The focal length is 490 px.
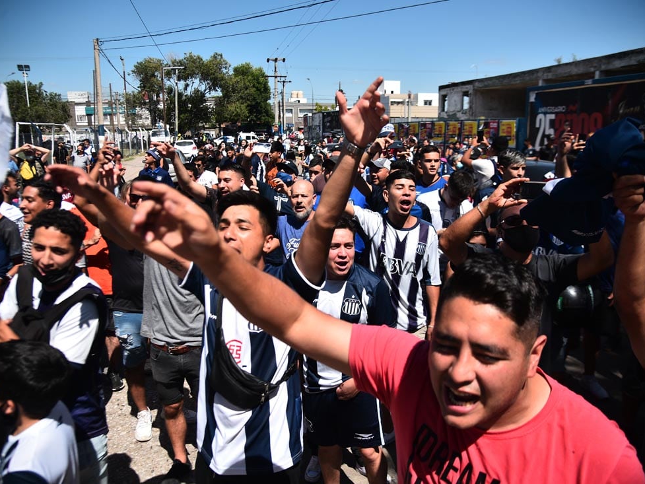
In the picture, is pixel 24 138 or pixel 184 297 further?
pixel 24 138

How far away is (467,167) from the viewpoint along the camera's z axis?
8.22 m

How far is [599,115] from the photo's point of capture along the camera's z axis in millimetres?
13190

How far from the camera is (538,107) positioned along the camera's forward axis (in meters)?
15.5

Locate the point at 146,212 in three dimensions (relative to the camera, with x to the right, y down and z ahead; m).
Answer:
(-0.42, -0.07, 1.16)

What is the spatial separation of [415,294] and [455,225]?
1256 mm

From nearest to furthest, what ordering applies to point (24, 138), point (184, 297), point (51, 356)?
point (51, 356)
point (184, 297)
point (24, 138)

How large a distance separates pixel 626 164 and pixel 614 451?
89cm

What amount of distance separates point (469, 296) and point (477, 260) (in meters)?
0.14

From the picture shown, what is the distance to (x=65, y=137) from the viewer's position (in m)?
27.3

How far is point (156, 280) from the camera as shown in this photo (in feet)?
12.5

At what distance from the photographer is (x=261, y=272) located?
147 cm

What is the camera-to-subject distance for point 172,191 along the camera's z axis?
118cm

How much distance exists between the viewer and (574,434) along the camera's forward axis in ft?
4.50

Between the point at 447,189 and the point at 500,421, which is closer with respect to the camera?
the point at 500,421

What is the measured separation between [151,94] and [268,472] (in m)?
60.1

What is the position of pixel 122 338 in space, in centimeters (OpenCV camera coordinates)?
(-178, 86, 433)

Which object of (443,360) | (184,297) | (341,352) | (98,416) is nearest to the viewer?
(443,360)

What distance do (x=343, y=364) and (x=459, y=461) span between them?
47cm

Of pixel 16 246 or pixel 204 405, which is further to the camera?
pixel 16 246

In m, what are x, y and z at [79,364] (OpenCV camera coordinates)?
(-1.19, 0.60, 2.38)

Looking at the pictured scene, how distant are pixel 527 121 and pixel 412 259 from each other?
1376 centimetres

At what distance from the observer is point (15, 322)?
7.65ft
